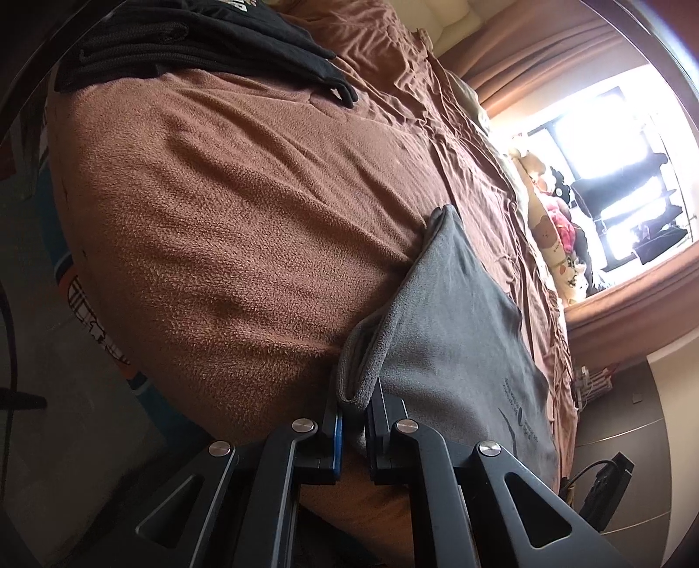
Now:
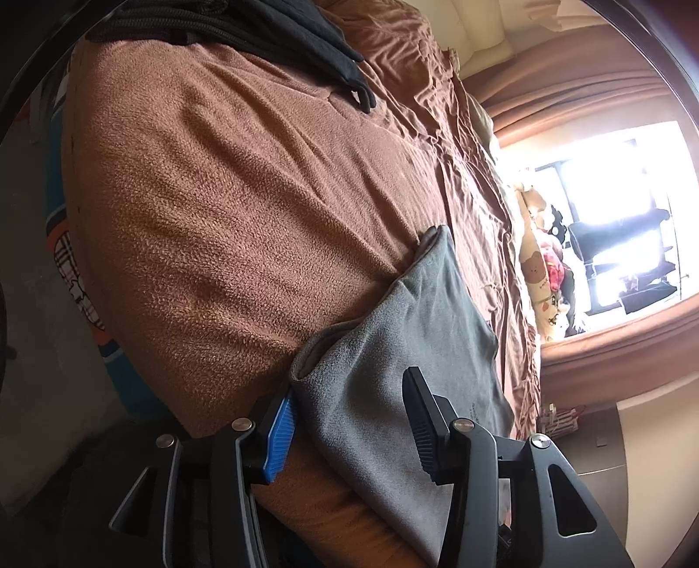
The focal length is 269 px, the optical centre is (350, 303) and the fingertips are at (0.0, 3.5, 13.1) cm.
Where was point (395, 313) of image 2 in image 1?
[416, 299]
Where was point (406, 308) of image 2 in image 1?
[426, 293]
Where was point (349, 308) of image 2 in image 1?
[366, 302]
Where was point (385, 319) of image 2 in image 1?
[407, 307]
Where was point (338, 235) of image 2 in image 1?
[344, 233]
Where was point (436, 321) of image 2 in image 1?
[456, 301]
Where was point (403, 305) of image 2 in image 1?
[421, 290]
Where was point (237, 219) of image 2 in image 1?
[241, 235]
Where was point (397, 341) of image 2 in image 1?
[422, 327]
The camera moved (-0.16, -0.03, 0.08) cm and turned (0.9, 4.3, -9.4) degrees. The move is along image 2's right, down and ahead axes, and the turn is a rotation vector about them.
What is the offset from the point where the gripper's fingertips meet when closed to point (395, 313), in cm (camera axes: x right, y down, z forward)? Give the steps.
Match in image 1: (416, 299)
Lens distortion: small
Corrected for the turn = (416, 299) rotated by (-0.9, -4.3, 9.4) degrees = (394, 312)
Shift in x = 394 - 395 = -1 px, too small to triangulate
Depth by eye ~ 17.6 cm
Right of the camera = (x - centre x) * depth / focal length = (395 - 350) * 17.6 / 269 = 2.9 cm
Down from the camera = (y - centre y) * depth / focal length = (313 - 303) * 17.6 / 269 = 0.7 cm
From the fingertips = (right, down, depth) - fingertips = (2.9, 0.7, 17.6) - (0.0, 3.5, 13.1) = (2.9, -2.8, 4.5) cm
Between the fingers? no
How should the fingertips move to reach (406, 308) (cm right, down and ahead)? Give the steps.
Match in image 1: (426, 293)
Lens distortion: small
Corrected for the turn = (426, 293) rotated by (-0.9, -4.3, 9.4) degrees = (405, 308)
Shift in x = 405 - 406 = -1 px, too small to triangulate
Depth by eye ~ 19.2 cm
Right of the camera = (x - centre x) * depth / focal length = (406 - 350) * 19.2 / 269 = 4.0 cm
Down from the camera = (y - centre y) * depth / focal length = (308 - 303) * 19.2 / 269 = 0.4 cm
From the fingertips = (right, down, depth) - fingertips = (4.0, 0.4, 19.2) - (0.0, 3.5, 13.1) = (4.0, -3.1, 6.1) cm
Between the fingers? no
